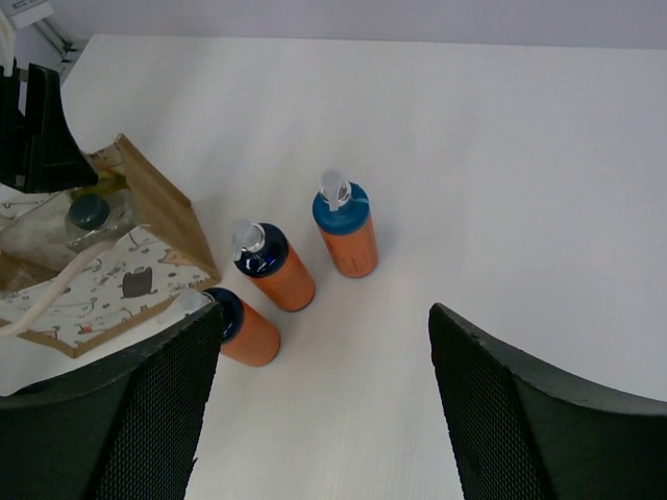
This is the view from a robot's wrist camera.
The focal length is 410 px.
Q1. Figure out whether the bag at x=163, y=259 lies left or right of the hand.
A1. Left.

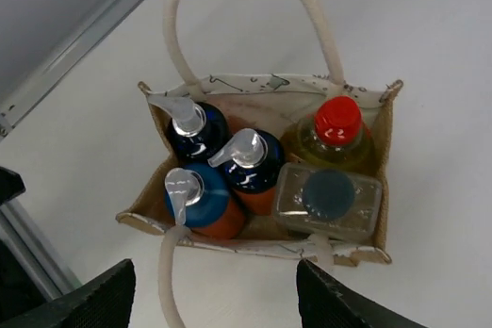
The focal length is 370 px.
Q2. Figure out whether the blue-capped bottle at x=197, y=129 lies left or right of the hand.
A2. Left.

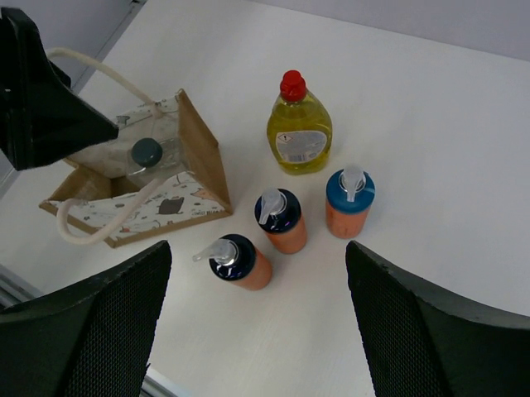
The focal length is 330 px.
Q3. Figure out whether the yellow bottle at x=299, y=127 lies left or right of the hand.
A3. Right.

